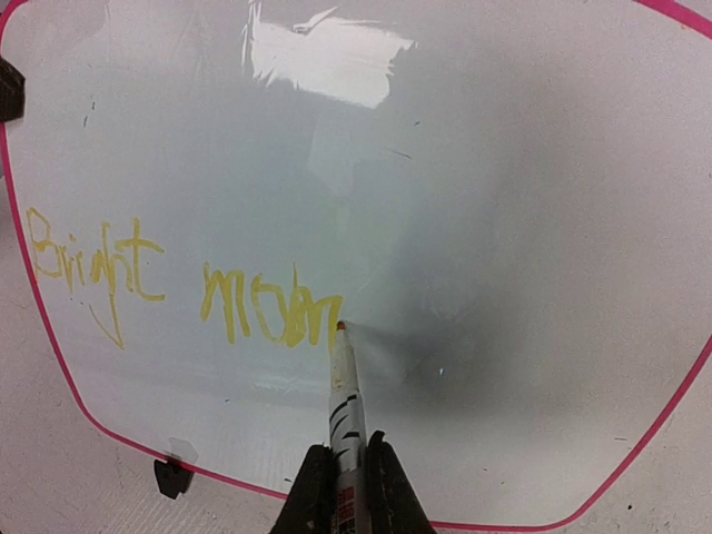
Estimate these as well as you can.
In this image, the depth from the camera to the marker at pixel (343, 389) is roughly 11.1 centimeters.
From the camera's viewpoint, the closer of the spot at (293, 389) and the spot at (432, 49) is the spot at (432, 49).
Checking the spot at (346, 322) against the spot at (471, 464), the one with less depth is the spot at (346, 322).
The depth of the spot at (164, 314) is 16.3 centimeters.
